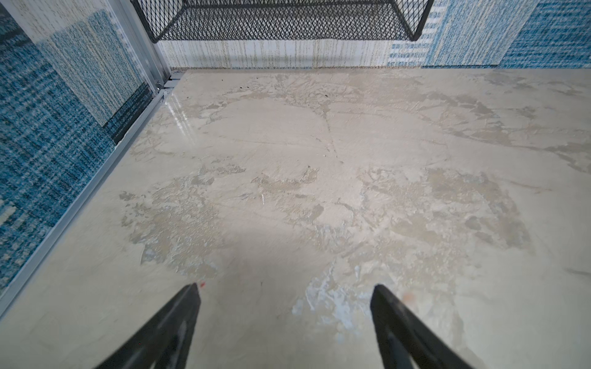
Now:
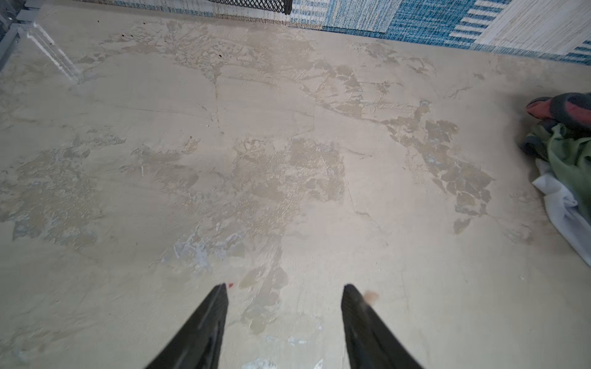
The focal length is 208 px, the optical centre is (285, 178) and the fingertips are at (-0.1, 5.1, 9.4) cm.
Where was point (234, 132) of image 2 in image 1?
[355, 161]
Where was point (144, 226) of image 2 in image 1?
[268, 262]
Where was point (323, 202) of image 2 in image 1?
[502, 250]
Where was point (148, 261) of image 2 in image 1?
[276, 308]
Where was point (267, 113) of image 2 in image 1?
[388, 142]
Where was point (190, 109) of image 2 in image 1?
[304, 140]
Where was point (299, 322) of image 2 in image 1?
out of view
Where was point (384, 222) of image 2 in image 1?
out of view
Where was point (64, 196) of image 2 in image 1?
[189, 222]
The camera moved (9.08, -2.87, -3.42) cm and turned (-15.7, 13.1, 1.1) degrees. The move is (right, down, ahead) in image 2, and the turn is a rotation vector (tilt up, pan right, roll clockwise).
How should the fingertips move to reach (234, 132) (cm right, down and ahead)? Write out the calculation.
In image 1: (355, 161)
Lens distortion: small
Corrected for the turn = (355, 161) rotated by (15.7, -13.1, -1.1) degrees = (307, 102)
Disparity in x = 307 - 234 = 73 px
Pixels from centre = 307 - 285 = 22 px
Depth = (focal length * move right - pixels from centre * move ahead) / disparity = (208 * 9.08 - 22 * (-3.42)) / 73 = (1888.64 - (-75.24)) / 73 = 1963.88 / 73 = 26.9 cm
Right of the camera: about -6.5 cm
Down from the camera: about -5.6 cm
From the fingertips = (right, down, depth) - fingertips = (-6.5, -5.6, 26.9) - (-0.1, 5.1, 9.4) = (-6.4, -10.7, 17.5) cm
Between the fingers? no
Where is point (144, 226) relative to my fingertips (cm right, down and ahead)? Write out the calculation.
In image 1: (268, 262)
Lens distortion: small
Corrected for the turn = (268, 262) rotated by (15.7, -13.1, -1.1) degrees = (222, 204)
Disparity in x = 222 - 144 = 78 px
Pixels from centre = 222 - 285 = -63 px
Depth = (focal length * move right - pixels from centre * move ahead) / disparity = (208 * 9.08 - (-63) * (-3.42)) / 78 = (1888.64 - 215.46) / 78 = 1673.18 / 78 = 21.5 cm
Right of the camera: about -14.6 cm
Down from the camera: about 4.7 cm
From the fingertips = (right, down, depth) - fingertips = (-14.6, 4.7, 21.5) - (-0.1, 5.1, 9.4) = (-14.5, -0.4, 12.1) cm
Between the fingers? no
